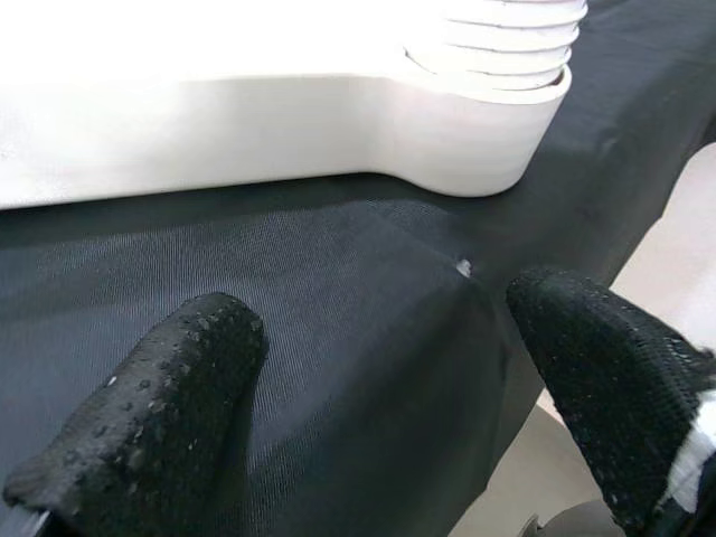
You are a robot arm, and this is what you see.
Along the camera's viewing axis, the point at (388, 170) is 154 mm out.
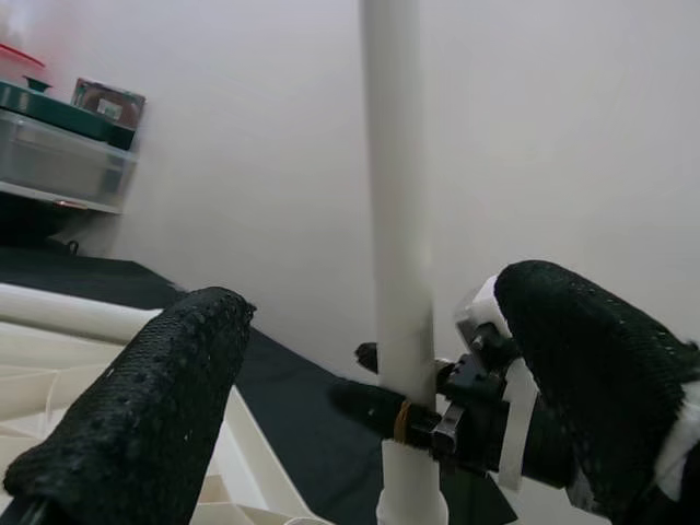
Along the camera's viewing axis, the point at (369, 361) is 297 mm out.
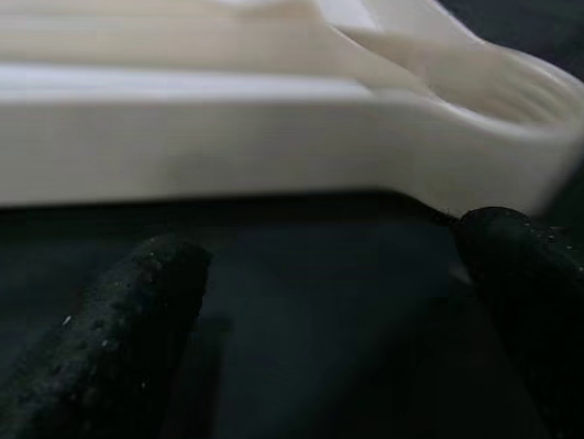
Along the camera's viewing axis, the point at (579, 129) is 127 mm out.
